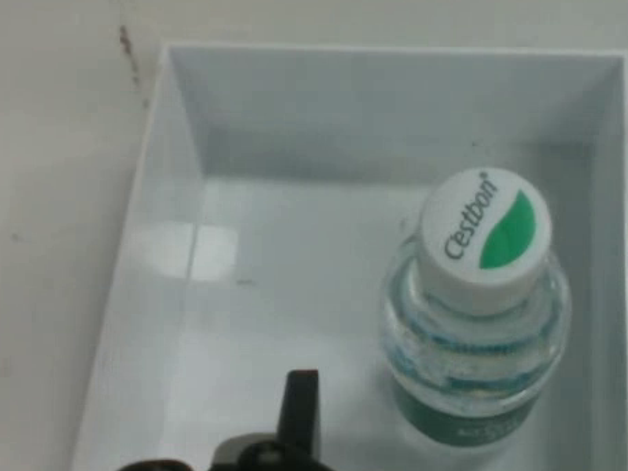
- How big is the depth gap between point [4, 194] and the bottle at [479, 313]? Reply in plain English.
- The additional distance from the camera to point [4, 194], beyond the bottle at [479, 313], is 225mm.
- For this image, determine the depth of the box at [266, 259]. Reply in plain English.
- The depth of the box at [266, 259] is 400mm.
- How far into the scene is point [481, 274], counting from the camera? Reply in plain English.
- In camera coordinates, point [481, 274] has a depth of 192mm.
